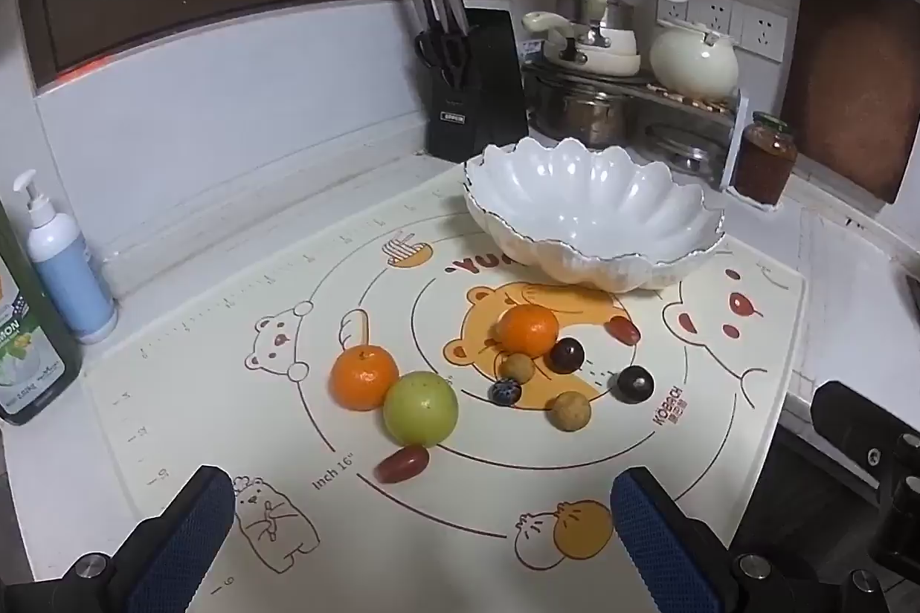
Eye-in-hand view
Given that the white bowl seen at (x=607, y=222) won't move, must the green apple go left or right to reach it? right
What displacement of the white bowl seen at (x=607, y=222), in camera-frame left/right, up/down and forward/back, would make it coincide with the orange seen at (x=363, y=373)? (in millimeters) 260 millimetres to the left, 162 millimetres down, 197 millimetres back
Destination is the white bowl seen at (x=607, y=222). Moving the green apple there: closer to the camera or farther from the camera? farther
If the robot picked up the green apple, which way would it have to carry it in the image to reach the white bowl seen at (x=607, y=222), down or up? up
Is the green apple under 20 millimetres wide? no
